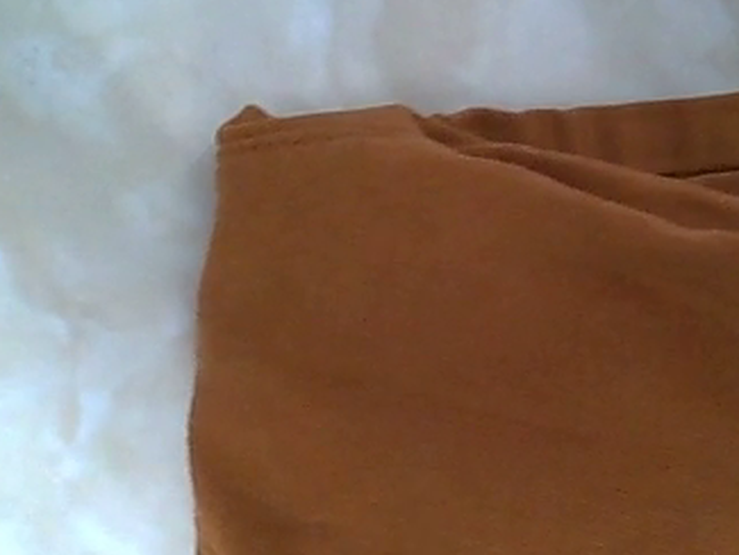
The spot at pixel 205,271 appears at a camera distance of 7 in.
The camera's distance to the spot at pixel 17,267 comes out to 7 in.
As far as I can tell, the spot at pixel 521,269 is 7 in from the camera.
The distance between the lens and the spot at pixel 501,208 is 7 in.
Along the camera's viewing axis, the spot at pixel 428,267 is 7 in out.
